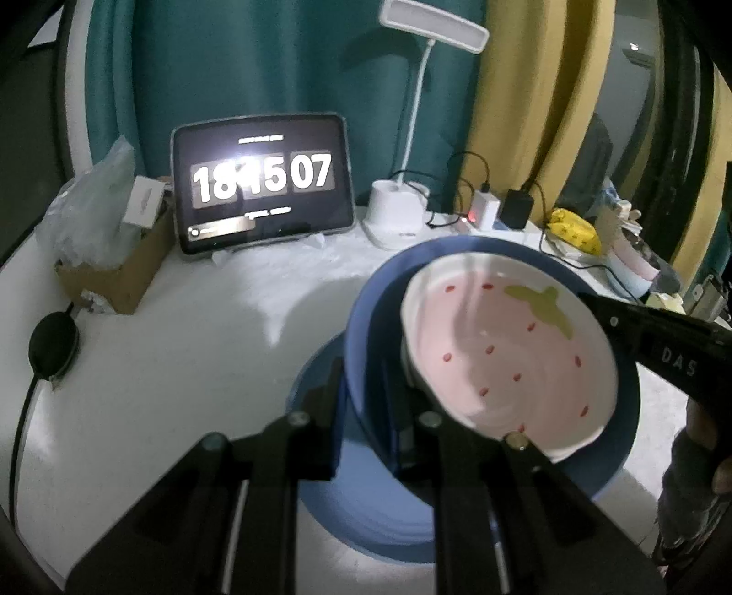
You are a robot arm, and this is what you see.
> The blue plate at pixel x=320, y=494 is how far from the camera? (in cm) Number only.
13.4
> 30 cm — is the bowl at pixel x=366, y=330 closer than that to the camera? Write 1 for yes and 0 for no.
1
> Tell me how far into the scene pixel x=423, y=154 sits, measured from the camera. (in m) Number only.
0.439
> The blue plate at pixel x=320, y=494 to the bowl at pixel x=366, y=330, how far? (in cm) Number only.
10.5
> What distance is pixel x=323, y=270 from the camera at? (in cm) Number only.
33.6
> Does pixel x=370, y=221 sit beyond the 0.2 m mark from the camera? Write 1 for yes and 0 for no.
1
